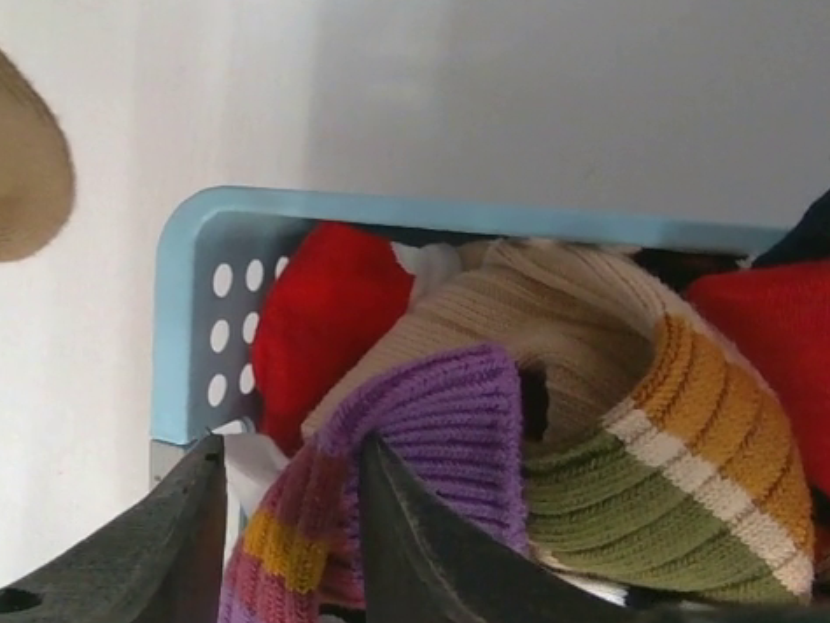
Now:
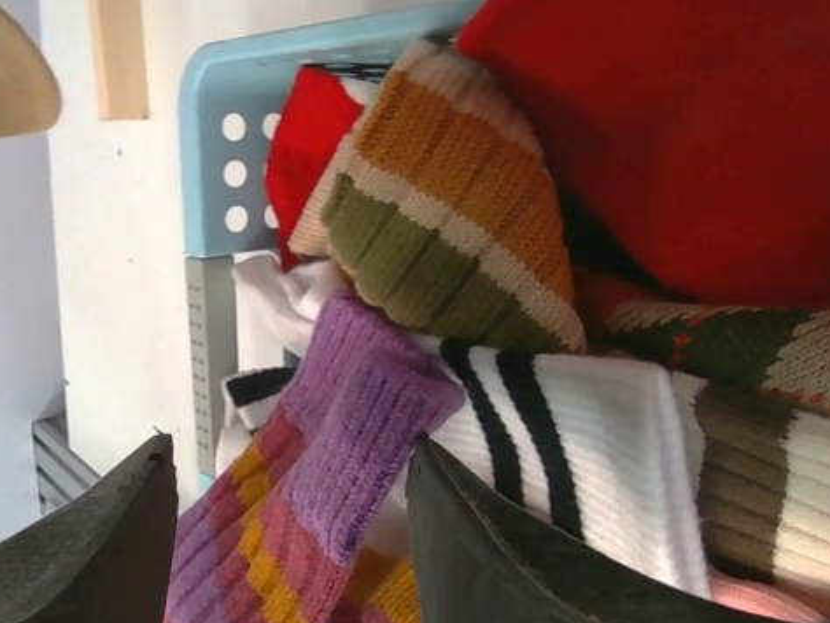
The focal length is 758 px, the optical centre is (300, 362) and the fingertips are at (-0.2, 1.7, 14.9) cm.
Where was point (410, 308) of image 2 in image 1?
[621, 562]
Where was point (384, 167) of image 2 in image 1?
[663, 430]
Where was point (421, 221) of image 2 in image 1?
[684, 485]
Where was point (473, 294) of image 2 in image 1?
[715, 556]
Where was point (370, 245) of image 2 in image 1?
[605, 502]
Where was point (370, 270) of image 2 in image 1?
[590, 525]
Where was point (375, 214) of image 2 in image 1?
[635, 475]
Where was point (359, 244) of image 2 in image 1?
[590, 499]
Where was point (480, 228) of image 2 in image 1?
[744, 493]
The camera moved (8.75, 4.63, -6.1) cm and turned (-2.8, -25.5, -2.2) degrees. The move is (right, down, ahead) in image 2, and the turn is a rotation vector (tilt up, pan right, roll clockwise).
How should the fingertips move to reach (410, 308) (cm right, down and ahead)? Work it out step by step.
Same point in image 1: (621, 562)
Lens distortion: small
Corrected for the turn = (621, 562) rotated by (2.8, 25.5, 2.2) degrees = (1132, 615)
Disparity in x = 1132 − 410 = 722 px
Pixels from centre = 1132 − 300 = 832 px
Depth = (focal length × move right − pixels from centre × move ahead) ÷ disparity = (758 × 8.75 − 832 × (-6.1)) ÷ 722 = (6632.5 − (-5075.2)) ÷ 722 = 11707.7 ÷ 722 = 16.2 cm
Right of the camera = (x − centre x) × depth ÷ focal length = (410 − 300) × 16.2 ÷ 758 = 2.4 cm
Down from the camera = (y − centre y) × depth ÷ focal length = (308 − 362) × 16.2 ÷ 758 = -1.2 cm
Offset = (right, down, depth) − fingertips = (2.4, -1.2, 16.2) − (-0.2, 1.7, 14.9) = (2.6, -2.9, 1.3) cm
Between the fingers? no
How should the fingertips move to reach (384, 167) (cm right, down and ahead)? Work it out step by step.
Same point in image 1: (663, 430)
Lens distortion: small
Corrected for the turn = (663, 430) rotated by (2.8, 25.5, 2.2) degrees = (1231, 442)
Disparity in x = 1231 − 384 = 847 px
Pixels from centre = 1231 − 300 = 931 px
Depth = (focal length × move right − pixels from centre × move ahead) ÷ disparity = (758 × 8.75 − 931 × (-6.1)) ÷ 847 = (6632.5 − (-5679.1)) ÷ 847 = 12311.6 ÷ 847 = 14.5 cm
Right of the camera = (x − centre x) × depth ÷ focal length = (384 − 300) × 14.5 ÷ 758 = 1.6 cm
Down from the camera = (y − centre y) × depth ÷ focal length = (167 − 362) × 14.5 ÷ 758 = -3.7 cm
Offset = (right, down, depth) − fingertips = (1.6, -3.7, 14.5) − (-0.2, 1.7, 14.9) = (1.8, -5.4, -0.4) cm
Between the fingers? no
